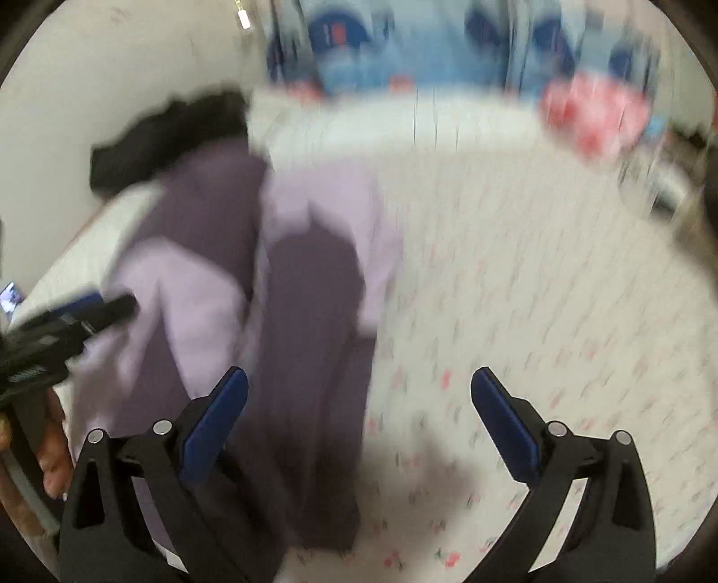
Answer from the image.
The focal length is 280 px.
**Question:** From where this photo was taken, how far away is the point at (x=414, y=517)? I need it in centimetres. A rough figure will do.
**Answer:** I'd say 16 centimetres.

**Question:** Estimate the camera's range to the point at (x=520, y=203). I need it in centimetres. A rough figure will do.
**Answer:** Maybe 37 centimetres.

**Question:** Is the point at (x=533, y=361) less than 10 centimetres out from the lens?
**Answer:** No

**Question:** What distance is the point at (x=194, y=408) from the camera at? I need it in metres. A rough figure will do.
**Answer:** I'd estimate 0.08 metres.

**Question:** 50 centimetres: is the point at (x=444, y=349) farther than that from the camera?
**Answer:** No

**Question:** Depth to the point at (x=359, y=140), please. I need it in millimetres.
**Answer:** Close to 627 millimetres.

